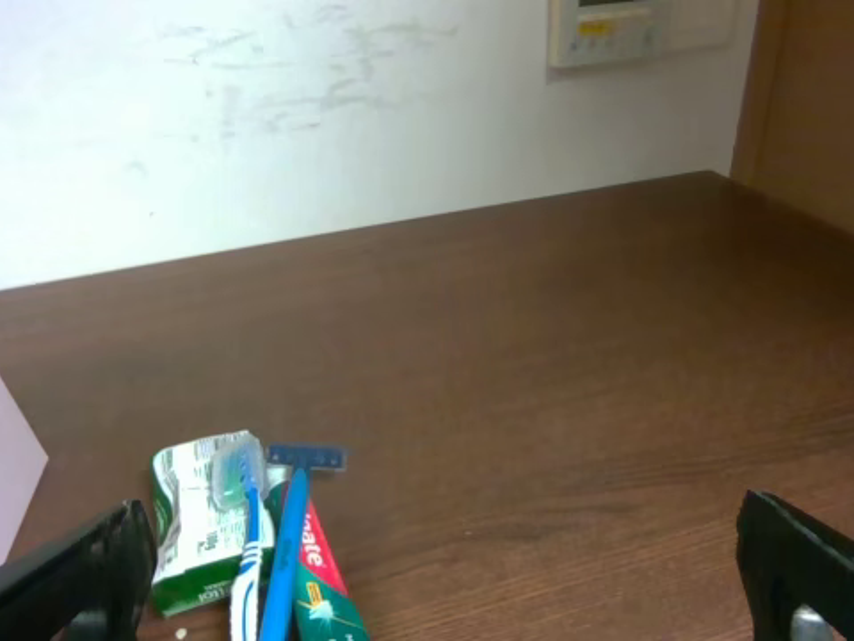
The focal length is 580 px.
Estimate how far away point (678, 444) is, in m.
0.335
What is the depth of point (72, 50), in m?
0.477
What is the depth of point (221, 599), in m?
0.267
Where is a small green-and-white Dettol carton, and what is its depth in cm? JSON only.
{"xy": [198, 531], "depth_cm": 26.7}
